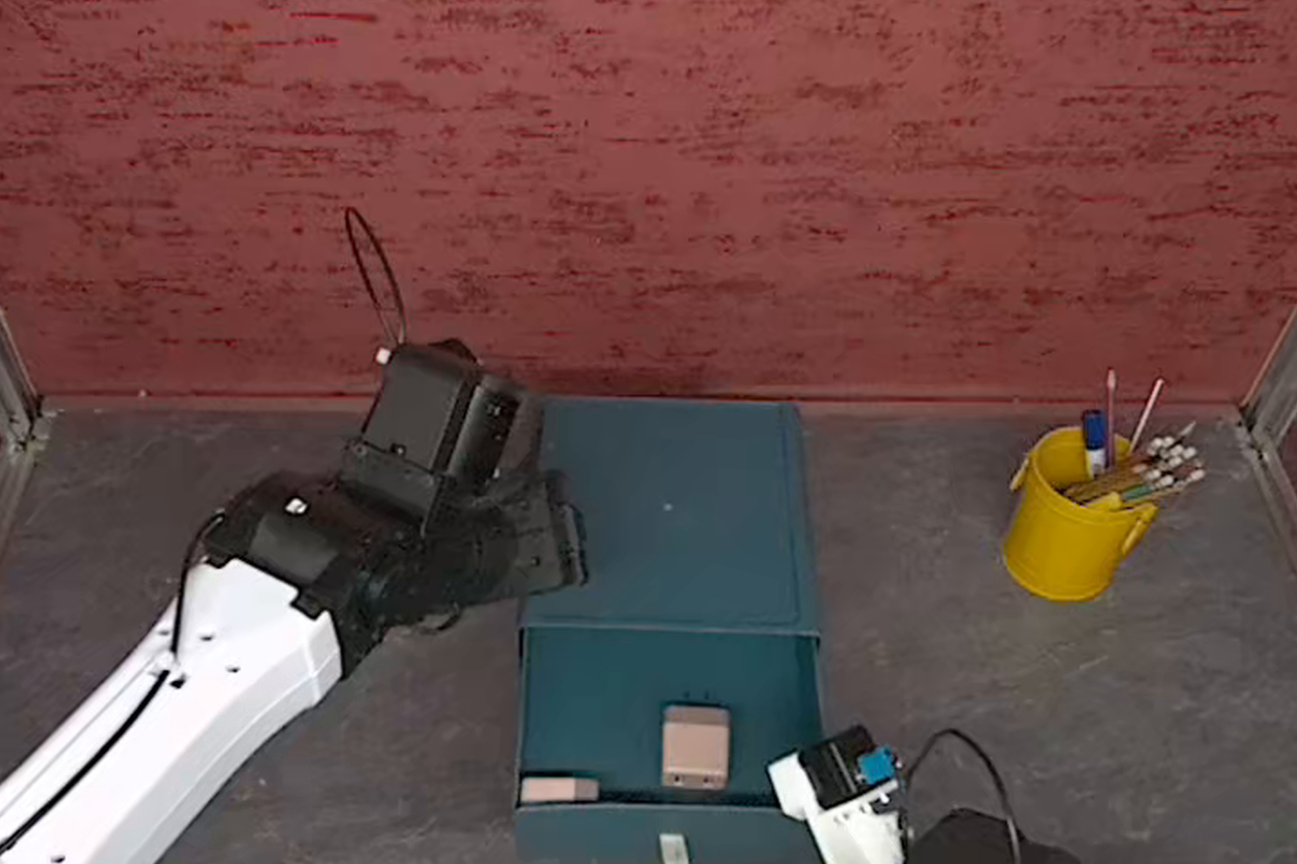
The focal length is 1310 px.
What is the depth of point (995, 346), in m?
1.22
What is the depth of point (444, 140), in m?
1.05
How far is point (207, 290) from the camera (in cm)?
116.9
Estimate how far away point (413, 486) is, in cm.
59.6
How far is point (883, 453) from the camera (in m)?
1.21
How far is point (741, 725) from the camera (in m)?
0.83
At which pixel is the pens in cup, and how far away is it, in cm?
(1145, 462), 96.8 cm
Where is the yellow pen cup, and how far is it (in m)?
(1062, 546), 1.059 m
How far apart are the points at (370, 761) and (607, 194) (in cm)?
49.7
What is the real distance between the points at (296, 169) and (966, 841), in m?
0.78
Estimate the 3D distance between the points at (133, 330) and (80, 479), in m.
0.14
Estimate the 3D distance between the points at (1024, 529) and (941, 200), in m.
0.28
